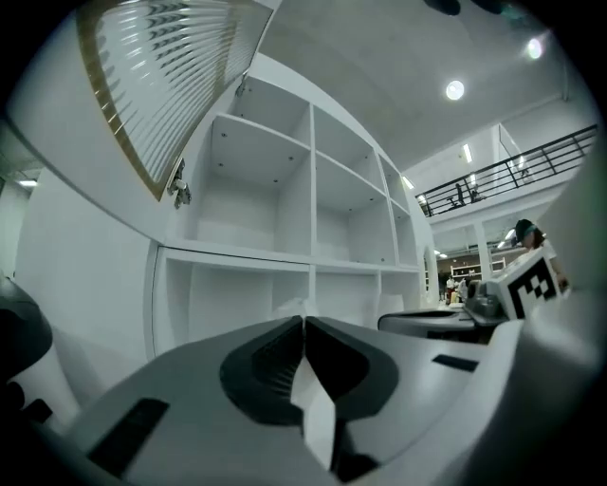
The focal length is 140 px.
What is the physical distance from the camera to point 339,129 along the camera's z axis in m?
0.547

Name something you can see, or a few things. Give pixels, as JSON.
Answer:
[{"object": "pack", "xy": [288, 306]}]

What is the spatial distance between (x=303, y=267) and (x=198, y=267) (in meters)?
0.314

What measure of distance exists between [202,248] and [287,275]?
0.731ft

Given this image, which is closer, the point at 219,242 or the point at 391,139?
the point at 219,242

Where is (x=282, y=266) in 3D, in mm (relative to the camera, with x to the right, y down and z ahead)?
(-38, 41, 260)

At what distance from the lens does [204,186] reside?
37.3 centimetres

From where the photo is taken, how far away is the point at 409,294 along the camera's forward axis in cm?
64.4

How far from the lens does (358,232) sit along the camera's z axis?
66.7cm

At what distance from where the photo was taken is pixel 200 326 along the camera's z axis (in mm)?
328

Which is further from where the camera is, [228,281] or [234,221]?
[234,221]

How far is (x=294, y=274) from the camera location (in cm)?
33.6

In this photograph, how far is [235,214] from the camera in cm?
45.4

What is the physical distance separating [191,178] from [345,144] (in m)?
0.698

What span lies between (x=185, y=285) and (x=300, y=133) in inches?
24.13

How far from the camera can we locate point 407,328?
0.385 feet

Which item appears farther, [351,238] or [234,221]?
[351,238]

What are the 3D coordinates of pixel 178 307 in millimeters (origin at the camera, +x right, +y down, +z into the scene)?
(-260, 132, 230)
